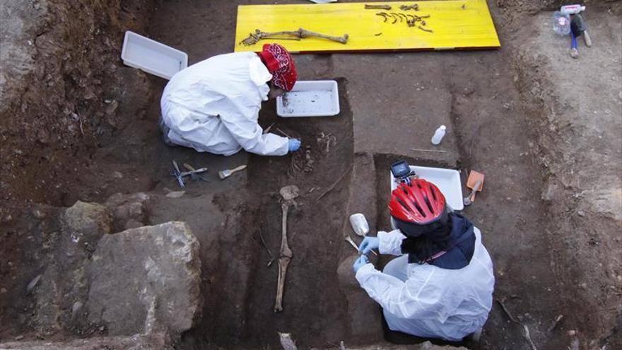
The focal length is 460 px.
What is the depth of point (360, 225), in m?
4.266
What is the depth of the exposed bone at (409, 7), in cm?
614.8
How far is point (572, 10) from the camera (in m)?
5.652
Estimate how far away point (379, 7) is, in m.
6.168
